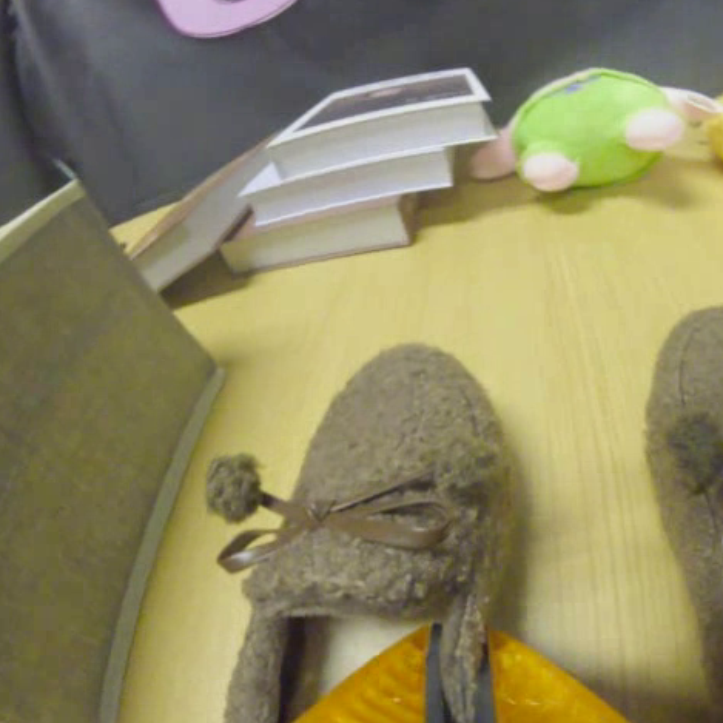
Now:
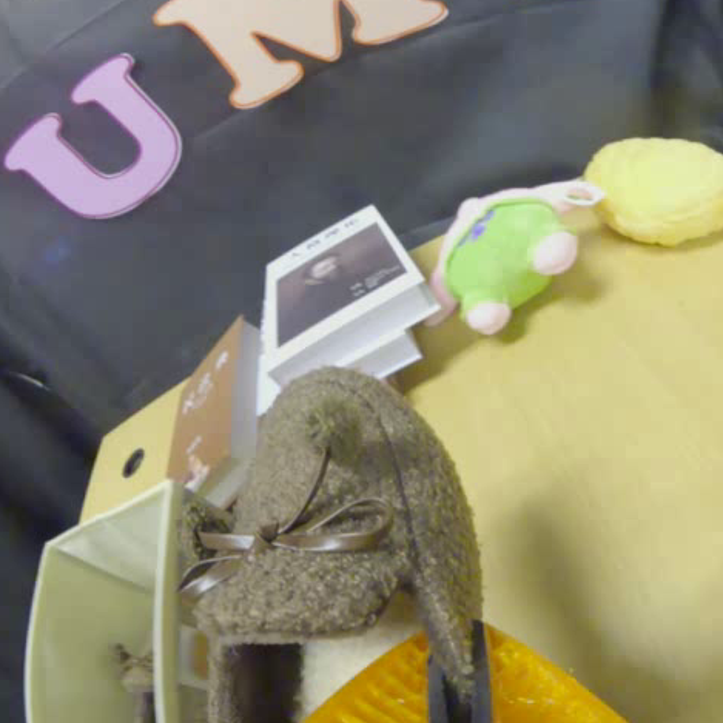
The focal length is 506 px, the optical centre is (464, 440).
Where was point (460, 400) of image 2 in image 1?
[478, 249]
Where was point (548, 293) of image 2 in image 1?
[626, 185]
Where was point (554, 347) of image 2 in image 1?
[616, 234]
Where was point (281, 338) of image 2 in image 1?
[303, 127]
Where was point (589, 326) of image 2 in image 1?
[666, 231]
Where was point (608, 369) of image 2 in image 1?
[668, 270]
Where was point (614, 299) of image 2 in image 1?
[704, 217]
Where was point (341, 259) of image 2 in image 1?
[409, 89]
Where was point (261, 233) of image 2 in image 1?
[348, 80]
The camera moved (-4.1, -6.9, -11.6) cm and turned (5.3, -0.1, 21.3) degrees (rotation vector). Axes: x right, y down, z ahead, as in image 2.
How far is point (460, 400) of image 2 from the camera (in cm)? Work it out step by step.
Same point in image 1: (478, 249)
Lens distortion: too large to triangulate
Depth ≈ 46.5 cm
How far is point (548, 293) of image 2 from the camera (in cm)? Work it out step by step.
Same point in image 1: (626, 185)
Lens distortion: too large to triangulate
Depth ≈ 50.5 cm
